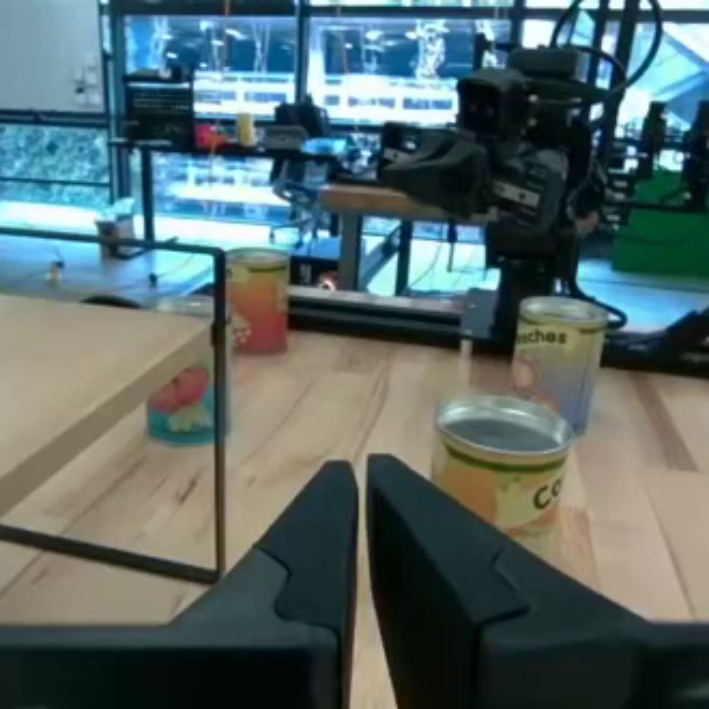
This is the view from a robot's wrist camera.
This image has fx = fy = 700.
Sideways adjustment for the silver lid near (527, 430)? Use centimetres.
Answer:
right by 10.7cm
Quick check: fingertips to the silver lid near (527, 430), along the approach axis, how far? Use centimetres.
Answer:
approx. 22.1cm
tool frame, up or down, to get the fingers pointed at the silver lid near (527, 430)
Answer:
down
